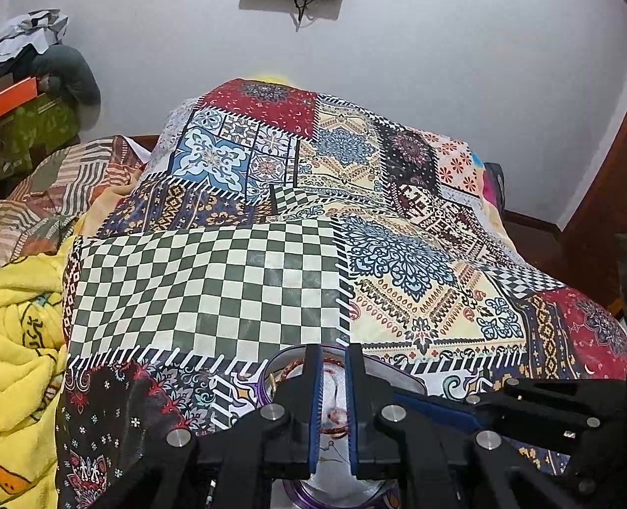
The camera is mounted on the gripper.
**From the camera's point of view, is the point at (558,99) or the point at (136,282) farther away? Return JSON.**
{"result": "point at (558,99)"}

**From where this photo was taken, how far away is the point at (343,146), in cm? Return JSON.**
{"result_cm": 60.9}

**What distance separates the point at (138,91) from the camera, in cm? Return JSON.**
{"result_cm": 113.9}

